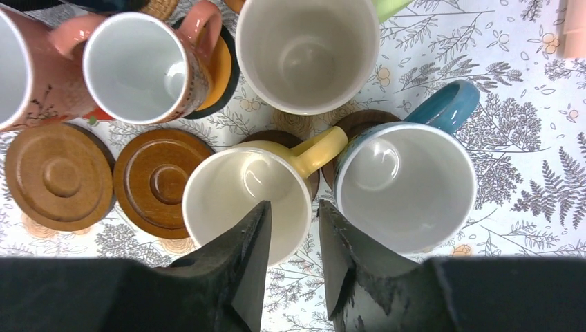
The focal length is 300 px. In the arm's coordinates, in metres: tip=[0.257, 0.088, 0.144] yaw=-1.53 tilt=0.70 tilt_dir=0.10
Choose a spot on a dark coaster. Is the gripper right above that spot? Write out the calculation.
Dark coaster: at (358, 121)
Spot straight below the gripper: (297, 190)
Offset right in the picture ≈ 0.051 m
Offset up in the picture ≈ 0.039 m
Picture right, in the arm's axes = (cos(yaw), sin(yaw)) = (cos(-1.53), sin(-1.53)) = (0.041, -0.999)
Picture up, in the arm's axes = (-sin(yaw), cos(yaw)) = (0.999, 0.041)
Move = offset right × picture right + offset up × picture up = 0.051 × (0.041, -0.999) + 0.039 × (0.999, 0.041) = (0.041, -0.049) m
Goal = tip + move = (0.257, 0.088) + (0.041, -0.049) = (0.298, 0.039) m
Length of the move = √(0.041² + (-0.049)²) = 0.064 m
Lined up (within 0.02 m)? 0.064 ≥ 0.02, so no
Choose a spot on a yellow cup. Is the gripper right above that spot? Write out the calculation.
Yellow cup: at (259, 171)
Spot straight below the gripper: (297, 190)
Offset right in the picture ≈ -0.043 m
Offset up in the picture ≈ -0.007 m (as if seen from straight overhead; perspective puts the point's pixel above the landing spot)
Picture right, in the arm's axes = (cos(yaw), sin(yaw)) = (cos(-1.53), sin(-1.53)) = (0.041, -0.999)
Picture up, in the arm's axes = (-sin(yaw), cos(yaw)) = (0.999, 0.041)
Move = offset right × picture right + offset up × picture up = -0.043 × (0.041, -0.999) + (-0.007) × (0.999, 0.041) = (-0.009, 0.043) m
Goal = tip + move = (0.257, 0.088) + (-0.009, 0.043) = (0.248, 0.131) m
Length of the move = √((-0.009)² + 0.043²) = 0.044 m
Lined up (within 0.02 m)? 0.044 ≥ 0.02, so no
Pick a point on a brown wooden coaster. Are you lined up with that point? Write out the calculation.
Brown wooden coaster: at (162, 155)
Spot straight below the gripper: (297, 190)
Offset right in the picture ≈ -0.135 m
Offset up in the picture ≈ 0.009 m
Picture right, in the arm's axes = (cos(yaw), sin(yaw)) = (cos(-1.53), sin(-1.53)) = (0.041, -0.999)
Picture up, in the arm's axes = (-sin(yaw), cos(yaw)) = (0.999, 0.041)
Move = offset right × picture right + offset up × picture up = -0.135 × (0.041, -0.999) + 0.009 × (0.999, 0.041) = (0.003, 0.135) m
Goal = tip + move = (0.257, 0.088) + (0.003, 0.135) = (0.260, 0.223) m
Length of the move = √(0.003² + 0.135²) = 0.135 m
Lined up (within 0.02 m)? 0.135 ≥ 0.02, so no
